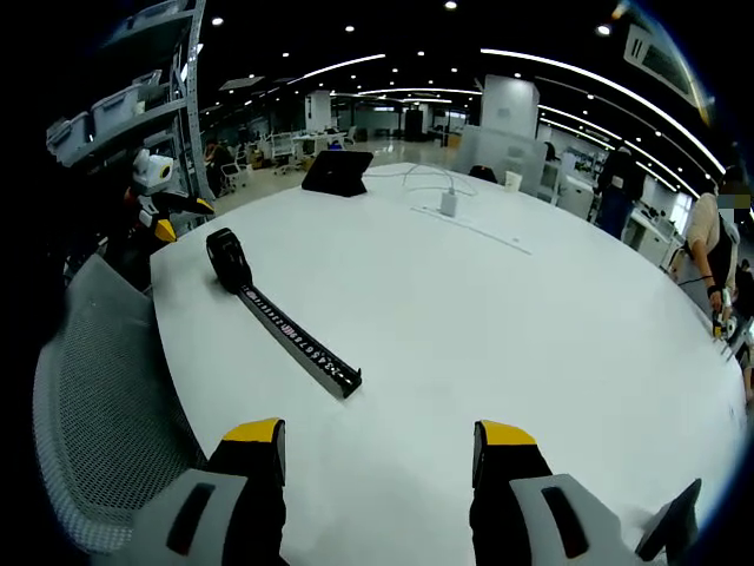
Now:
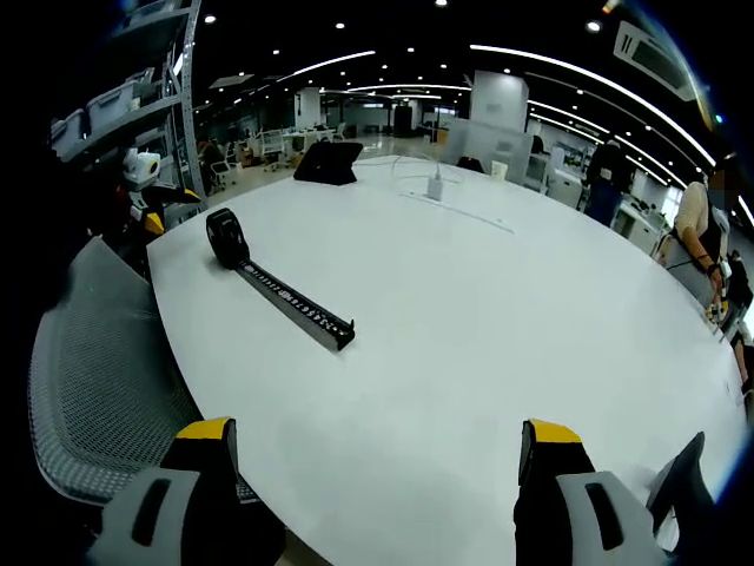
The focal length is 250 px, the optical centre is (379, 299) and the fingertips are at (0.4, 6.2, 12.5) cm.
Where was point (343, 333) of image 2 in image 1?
[350, 381]
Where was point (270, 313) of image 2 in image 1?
[272, 348]
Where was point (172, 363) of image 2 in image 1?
[174, 397]
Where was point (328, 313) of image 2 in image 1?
[333, 356]
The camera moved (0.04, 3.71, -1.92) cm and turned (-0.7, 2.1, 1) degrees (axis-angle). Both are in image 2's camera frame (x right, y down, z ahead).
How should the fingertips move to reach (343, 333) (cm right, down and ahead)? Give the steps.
In image 1: (350, 381)
Lens distortion: small
With the camera's turn undone = (350, 381) rotated by (0.7, -2.1, -1) degrees = (342, 379)
Parallax in y = 379 - 333 = 46 px
Pixels from centre = 379 - 299 = 80 px
Depth = (focal length * move down - pixels from centre * move ahead) / parallax = (250 * 3.71 - 80 * (-1.92)) / 46 = (927.5 - (-153.6)) / 46 = 1081.1 / 46 = 23.5 cm
Right of the camera = (x - centre x) * depth / focal length = (343 - 379) * 23.5 / 250 = -3.4 cm
Down from the camera = (y - centre y) * depth / focal length = (333 - 299) * 23.5 / 250 = 3.2 cm
Offset = (right, down, depth) - fingertips = (-3.4, 3.2, 23.5) - (0.4, 6.2, 12.5) = (-3.8, -3.0, 11.0) cm
Would the fingertips close on that exact spot? no
